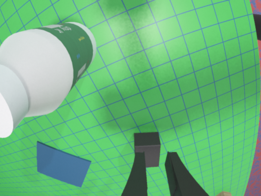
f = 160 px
How far does the arm still need to advance before the fingertips are even with the block at (149, 147), in mm? Roughly is fine. Don't use digits.
Answer:
Forty-three millimetres.
how far up or down should you move the gripper, in its own frame, to line up on the tile at (61, 165), in mm? Roughly is fine. Don't use digits.
Answer:
Ninety-nine millimetres down.
Sideways move to line up with the tile at (61, 165), please. [mm] Roughly is fine. Don't use digits.
Answer:
One hundred thirty-one millimetres left.
